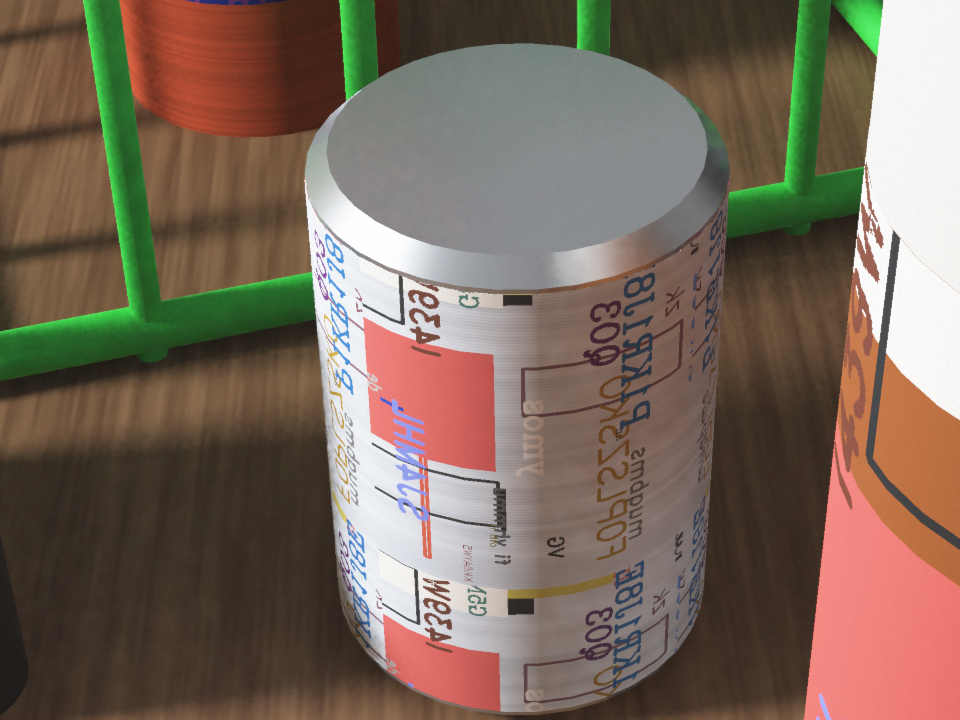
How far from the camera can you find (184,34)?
570 millimetres

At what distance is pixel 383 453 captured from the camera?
39.1 cm

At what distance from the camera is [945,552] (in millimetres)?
298

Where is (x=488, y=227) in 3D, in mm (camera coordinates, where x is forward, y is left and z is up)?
(364, -1, 22)

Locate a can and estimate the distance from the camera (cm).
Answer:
(519, 369), 36.7 cm

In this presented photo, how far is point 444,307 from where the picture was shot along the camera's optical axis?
0.362m

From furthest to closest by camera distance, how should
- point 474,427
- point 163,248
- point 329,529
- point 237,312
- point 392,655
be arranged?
1. point 163,248
2. point 237,312
3. point 329,529
4. point 392,655
5. point 474,427

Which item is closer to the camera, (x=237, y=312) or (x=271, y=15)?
(x=237, y=312)

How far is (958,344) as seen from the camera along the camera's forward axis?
27.8 centimetres

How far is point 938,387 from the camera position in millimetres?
285

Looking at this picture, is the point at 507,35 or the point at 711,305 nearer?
the point at 711,305

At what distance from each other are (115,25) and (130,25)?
5.08 inches

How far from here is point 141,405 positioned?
19.72 inches

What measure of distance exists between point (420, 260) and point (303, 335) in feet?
0.533

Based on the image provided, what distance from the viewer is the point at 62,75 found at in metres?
0.612

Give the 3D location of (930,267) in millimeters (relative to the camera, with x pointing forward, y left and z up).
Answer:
(278, -57, 12)

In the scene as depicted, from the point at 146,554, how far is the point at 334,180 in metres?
0.122
